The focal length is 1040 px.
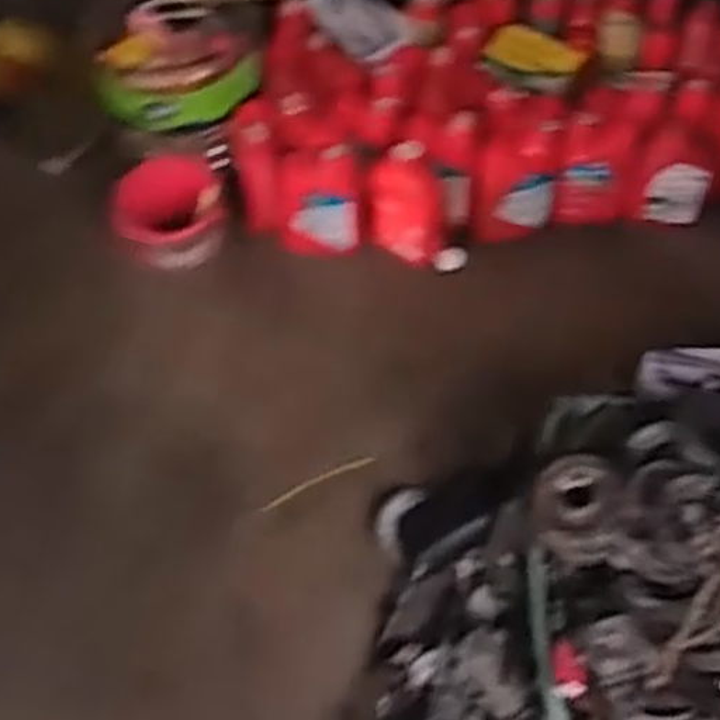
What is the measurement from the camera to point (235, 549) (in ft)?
4.570

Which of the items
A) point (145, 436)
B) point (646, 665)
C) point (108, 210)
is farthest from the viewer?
point (108, 210)

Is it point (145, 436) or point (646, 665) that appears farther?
point (145, 436)

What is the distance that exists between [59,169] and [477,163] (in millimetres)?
662

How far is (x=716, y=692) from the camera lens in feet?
3.637

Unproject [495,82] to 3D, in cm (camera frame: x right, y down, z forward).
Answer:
(20.8, -42.6, 153.5)

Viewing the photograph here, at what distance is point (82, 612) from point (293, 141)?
0.696m

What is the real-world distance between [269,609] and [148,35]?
87.8cm

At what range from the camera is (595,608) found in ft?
3.749

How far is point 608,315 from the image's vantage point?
1439 mm

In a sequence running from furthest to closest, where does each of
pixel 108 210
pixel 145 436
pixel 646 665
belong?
pixel 108 210 > pixel 145 436 > pixel 646 665

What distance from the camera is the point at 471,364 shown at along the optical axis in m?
1.459

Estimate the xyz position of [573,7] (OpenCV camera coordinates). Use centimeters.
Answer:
(34.8, -57.5, 161.2)

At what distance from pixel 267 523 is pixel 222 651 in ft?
0.526

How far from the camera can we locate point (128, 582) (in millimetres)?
1373

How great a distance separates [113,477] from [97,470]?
26mm

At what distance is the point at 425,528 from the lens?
55.76 inches

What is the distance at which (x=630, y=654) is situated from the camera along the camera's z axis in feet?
3.623

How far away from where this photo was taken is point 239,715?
1334 mm

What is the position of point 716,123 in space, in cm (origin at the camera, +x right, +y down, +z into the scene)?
(56.7, -37.6, 158.5)

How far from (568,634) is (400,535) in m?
0.315
